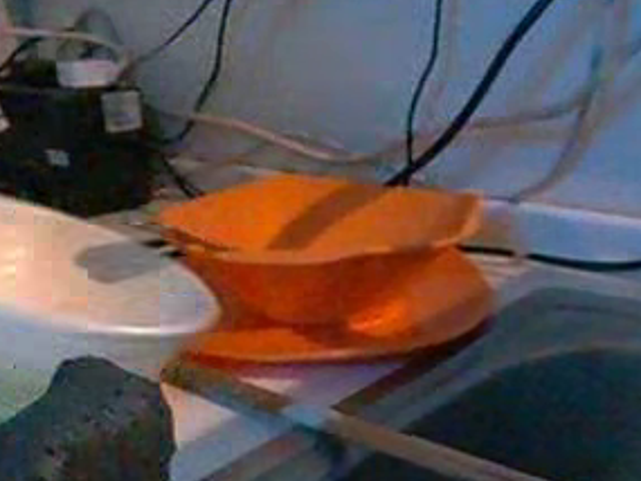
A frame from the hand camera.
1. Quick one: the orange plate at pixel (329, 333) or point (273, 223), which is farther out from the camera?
point (273, 223)
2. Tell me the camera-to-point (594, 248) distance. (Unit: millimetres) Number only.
598
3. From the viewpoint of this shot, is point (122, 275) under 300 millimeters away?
no
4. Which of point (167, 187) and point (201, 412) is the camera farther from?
point (167, 187)
